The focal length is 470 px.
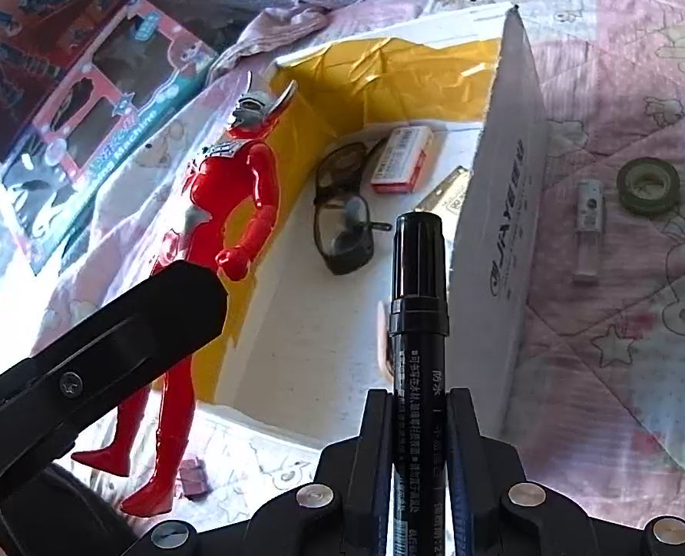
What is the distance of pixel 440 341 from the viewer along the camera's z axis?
0.118 metres

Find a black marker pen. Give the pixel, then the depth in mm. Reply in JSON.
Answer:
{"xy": [417, 387], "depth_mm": 114}

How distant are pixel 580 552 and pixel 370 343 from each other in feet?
0.918

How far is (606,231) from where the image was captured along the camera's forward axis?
0.286 m

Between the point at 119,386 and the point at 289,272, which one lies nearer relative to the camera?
the point at 119,386

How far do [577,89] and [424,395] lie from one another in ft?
1.216

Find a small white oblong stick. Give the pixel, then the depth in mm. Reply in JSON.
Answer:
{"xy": [588, 233], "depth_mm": 288}

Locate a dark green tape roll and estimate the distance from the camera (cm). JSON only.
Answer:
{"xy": [647, 185], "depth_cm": 28.2}

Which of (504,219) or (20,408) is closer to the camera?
(20,408)

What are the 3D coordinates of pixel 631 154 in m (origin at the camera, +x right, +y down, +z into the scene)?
(0.218, -0.097, 0.305)

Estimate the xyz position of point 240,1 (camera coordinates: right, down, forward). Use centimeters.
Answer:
(-20.5, -50.6, 75.6)

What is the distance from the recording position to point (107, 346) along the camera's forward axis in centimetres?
8.6

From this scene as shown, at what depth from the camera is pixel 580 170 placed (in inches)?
12.65

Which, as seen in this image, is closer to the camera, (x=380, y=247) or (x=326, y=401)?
(x=326, y=401)

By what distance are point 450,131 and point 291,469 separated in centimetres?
31.6

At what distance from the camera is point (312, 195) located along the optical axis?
1.479 ft

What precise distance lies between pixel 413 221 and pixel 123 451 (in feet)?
0.335

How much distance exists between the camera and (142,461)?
38.4cm

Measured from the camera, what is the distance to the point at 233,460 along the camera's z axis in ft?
1.150

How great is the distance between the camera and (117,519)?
0.367 metres
